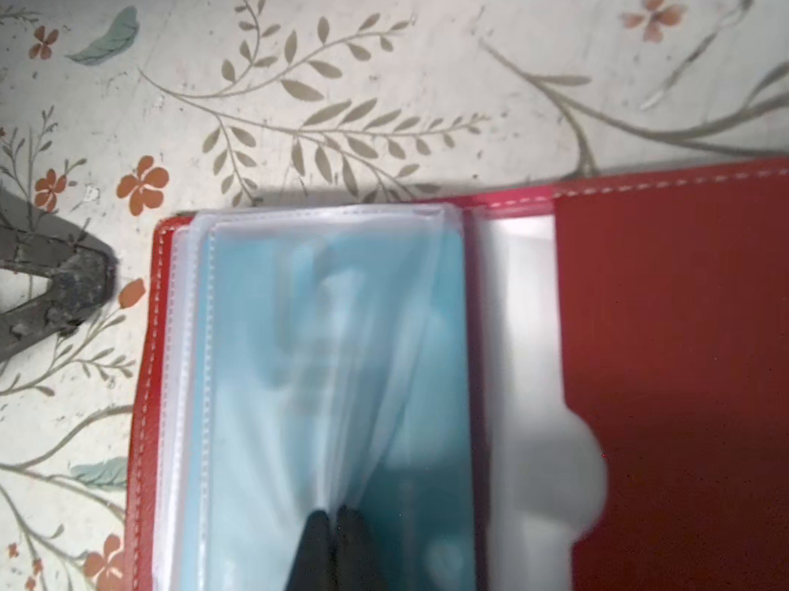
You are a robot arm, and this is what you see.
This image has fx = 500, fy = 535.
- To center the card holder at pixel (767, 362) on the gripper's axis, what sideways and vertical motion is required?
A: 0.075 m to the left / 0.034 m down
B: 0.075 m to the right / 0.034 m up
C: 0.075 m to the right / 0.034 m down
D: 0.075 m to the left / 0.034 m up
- B
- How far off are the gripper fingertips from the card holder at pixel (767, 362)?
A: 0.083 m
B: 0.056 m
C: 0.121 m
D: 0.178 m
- A
